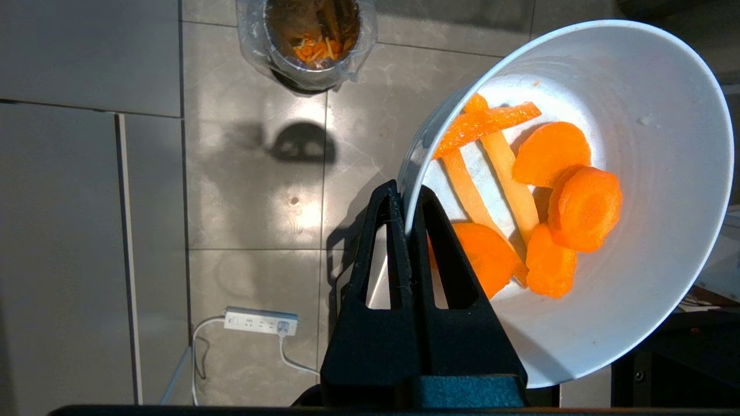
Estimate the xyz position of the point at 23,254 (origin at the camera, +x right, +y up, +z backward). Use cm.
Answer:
(-34.7, -4.1, -36.9)

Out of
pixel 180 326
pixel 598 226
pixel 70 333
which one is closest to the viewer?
pixel 598 226

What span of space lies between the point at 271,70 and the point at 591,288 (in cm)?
97.3

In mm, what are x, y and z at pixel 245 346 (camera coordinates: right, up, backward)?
(-388, -408, -1139)

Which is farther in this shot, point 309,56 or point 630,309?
point 309,56

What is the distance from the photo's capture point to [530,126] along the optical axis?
0.461ft

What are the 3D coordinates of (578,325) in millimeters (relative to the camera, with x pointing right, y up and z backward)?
(80, -44, -145)

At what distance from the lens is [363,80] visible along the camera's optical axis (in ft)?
3.388

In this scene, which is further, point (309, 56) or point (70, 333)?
point (309, 56)

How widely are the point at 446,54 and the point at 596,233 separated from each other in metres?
1.046

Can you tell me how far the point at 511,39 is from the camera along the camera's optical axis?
109.7cm

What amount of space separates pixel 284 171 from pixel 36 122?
2.196 feet

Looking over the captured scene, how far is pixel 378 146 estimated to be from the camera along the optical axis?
108.6 centimetres

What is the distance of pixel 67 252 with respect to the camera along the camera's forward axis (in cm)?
44.2

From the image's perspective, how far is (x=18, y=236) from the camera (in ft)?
1.185

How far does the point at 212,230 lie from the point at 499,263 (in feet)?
3.387

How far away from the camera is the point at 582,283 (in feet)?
0.506

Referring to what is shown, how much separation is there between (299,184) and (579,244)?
0.972 metres

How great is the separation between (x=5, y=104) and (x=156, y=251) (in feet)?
1.459

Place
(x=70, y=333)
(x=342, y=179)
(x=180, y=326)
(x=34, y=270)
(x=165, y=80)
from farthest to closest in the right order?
(x=342, y=179), (x=180, y=326), (x=165, y=80), (x=70, y=333), (x=34, y=270)

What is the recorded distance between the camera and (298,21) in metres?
0.866

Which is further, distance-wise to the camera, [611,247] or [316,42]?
[316,42]

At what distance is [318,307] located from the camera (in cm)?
115.9
